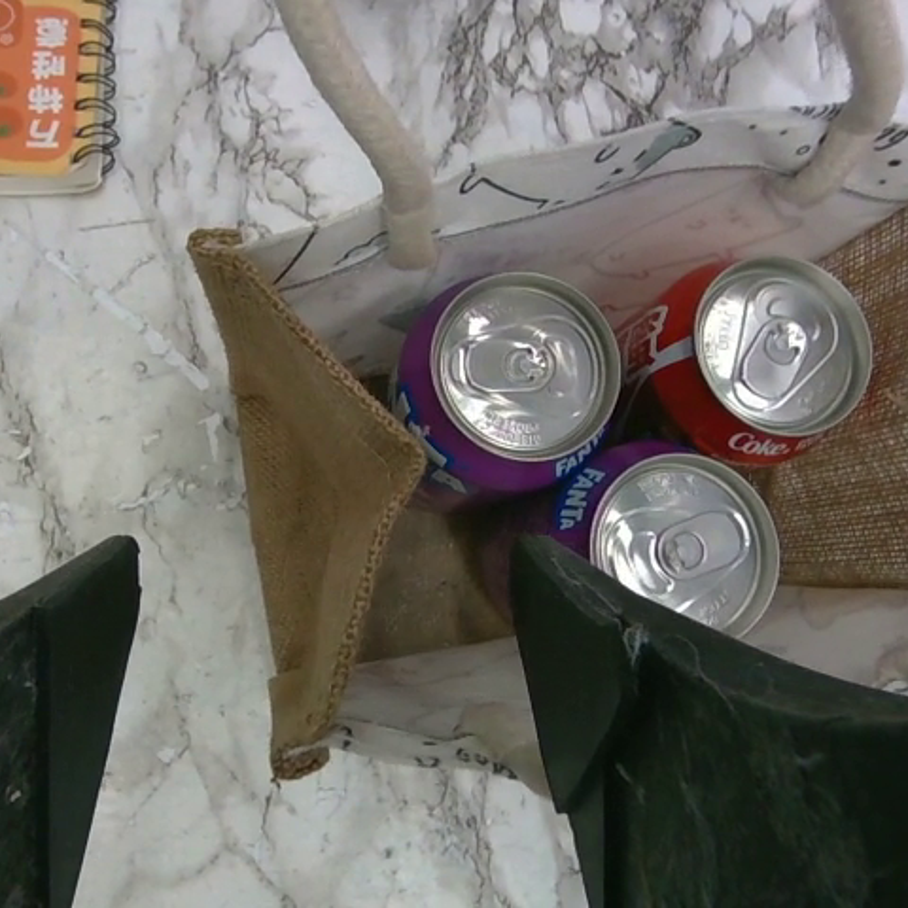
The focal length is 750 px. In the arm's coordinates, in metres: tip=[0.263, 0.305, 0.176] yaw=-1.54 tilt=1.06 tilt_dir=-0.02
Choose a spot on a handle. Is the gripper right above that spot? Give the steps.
Handle: pixel (829, 171)
Spot straight below the gripper: (305, 567)
Gap right in the image ~ 0.131 m
Gap up in the image ~ 0.098 m
Image right, in the arm's axes = (cos(yaw), sin(yaw)) = (cos(-1.54), sin(-1.54)) = (0.031, -1.000)
Image up, in the arm's axes = (-sin(yaw), cos(yaw)) = (1.000, 0.031)
Move = gap right * image right + gap up * image up = 0.131 * (0.031, -1.000) + 0.098 * (1.000, 0.031) = (0.102, -0.128) m
Goal = tip + move = (0.263, 0.305) + (0.102, -0.128) = (0.365, 0.177) m
Distance to move = sqrt(0.102**2 + (-0.128)**2) = 0.164 m
Lined up (within 0.02 m)? 0.164 >= 0.02, so no
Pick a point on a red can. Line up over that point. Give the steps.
Red can: pixel (753, 354)
Spot straight below the gripper: (305, 567)
Gap right in the image ~ 0.124 m
Gap up in the image ~ 0.057 m
Image right, in the arm's axes = (cos(yaw), sin(yaw)) = (cos(-1.54), sin(-1.54)) = (0.031, -1.000)
Image up, in the arm's axes = (-sin(yaw), cos(yaw)) = (1.000, 0.031)
Move = gap right * image right + gap up * image up = 0.124 * (0.031, -1.000) + 0.057 * (1.000, 0.031) = (0.061, -0.122) m
Goal = tip + move = (0.263, 0.305) + (0.061, -0.122) = (0.324, 0.183) m
Distance to move = sqrt(0.061**2 + (-0.122)**2) = 0.136 m
Lined up before the move (within 0.02 m)? 0.136 >= 0.02, so no
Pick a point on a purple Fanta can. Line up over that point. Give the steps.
Purple Fanta can: pixel (504, 386)
Spot straight below the gripper: (305, 567)
Gap right in the image ~ 0.051 m
Gap up in the image ~ 0.046 m
Image right, in the arm's axes = (cos(yaw), sin(yaw)) = (cos(-1.54), sin(-1.54)) = (0.031, -1.000)
Image up, in the arm's axes = (-sin(yaw), cos(yaw)) = (1.000, 0.031)
Move = gap right * image right + gap up * image up = 0.051 * (0.031, -1.000) + 0.046 * (1.000, 0.031) = (0.048, -0.050) m
Goal = tip + move = (0.263, 0.305) + (0.048, -0.050) = (0.311, 0.255) m
Distance to move = sqrt(0.048**2 + (-0.050)**2) = 0.069 m
Lined up before the move (within 0.02 m)? 0.069 >= 0.02, so no
